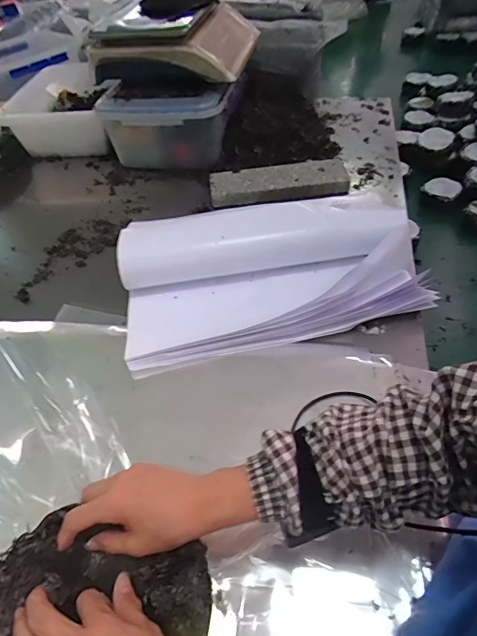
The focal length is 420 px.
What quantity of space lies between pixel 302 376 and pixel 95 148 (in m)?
0.854

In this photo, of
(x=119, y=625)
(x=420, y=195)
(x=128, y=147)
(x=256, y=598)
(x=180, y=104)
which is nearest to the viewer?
(x=119, y=625)

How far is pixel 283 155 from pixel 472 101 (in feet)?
5.504

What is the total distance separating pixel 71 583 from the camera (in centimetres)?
39.2

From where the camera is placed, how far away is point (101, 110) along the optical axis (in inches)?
37.21

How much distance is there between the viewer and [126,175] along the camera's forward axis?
1.030 m

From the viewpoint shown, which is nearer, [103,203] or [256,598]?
[256,598]

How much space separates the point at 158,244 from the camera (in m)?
0.710

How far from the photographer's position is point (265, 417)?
0.570 m

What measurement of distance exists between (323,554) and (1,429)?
0.432 metres

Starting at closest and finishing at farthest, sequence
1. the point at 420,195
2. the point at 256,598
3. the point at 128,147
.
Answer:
the point at 256,598 → the point at 128,147 → the point at 420,195

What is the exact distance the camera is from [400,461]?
338mm

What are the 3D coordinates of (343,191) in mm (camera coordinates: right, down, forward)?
(225, -272, 900)

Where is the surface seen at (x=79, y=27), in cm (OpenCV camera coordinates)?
(-48.5, -88.9, 128.1)

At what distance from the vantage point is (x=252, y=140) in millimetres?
1006

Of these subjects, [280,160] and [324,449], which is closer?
[324,449]

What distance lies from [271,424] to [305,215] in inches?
14.29

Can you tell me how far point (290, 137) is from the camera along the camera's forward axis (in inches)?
40.04

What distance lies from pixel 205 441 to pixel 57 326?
32.7 centimetres

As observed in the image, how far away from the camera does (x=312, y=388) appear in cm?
58.6

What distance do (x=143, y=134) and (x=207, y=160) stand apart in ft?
0.525

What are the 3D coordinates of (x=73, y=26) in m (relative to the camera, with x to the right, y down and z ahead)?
(-0.497, -0.878, 1.263)

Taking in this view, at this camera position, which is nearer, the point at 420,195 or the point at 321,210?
the point at 321,210
